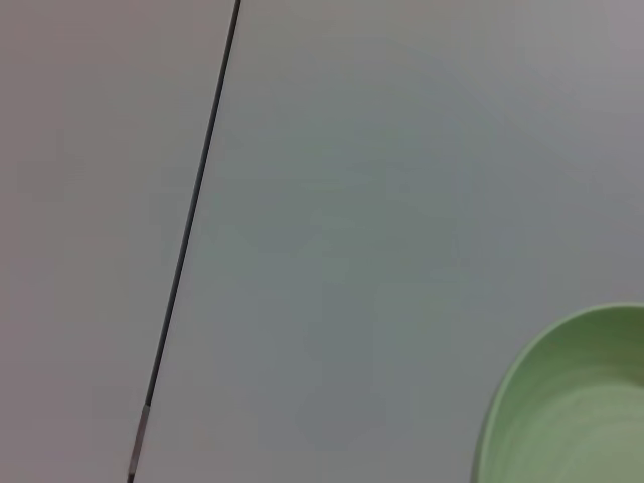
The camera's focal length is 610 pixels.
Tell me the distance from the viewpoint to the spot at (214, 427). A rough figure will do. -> Its depth is about 42 centimetres.
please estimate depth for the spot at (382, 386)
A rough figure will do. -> Approximately 43 centimetres.
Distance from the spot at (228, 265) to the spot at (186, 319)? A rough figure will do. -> About 5 centimetres apart.
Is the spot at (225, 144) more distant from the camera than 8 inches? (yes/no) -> yes
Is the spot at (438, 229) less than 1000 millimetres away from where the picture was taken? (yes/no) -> yes
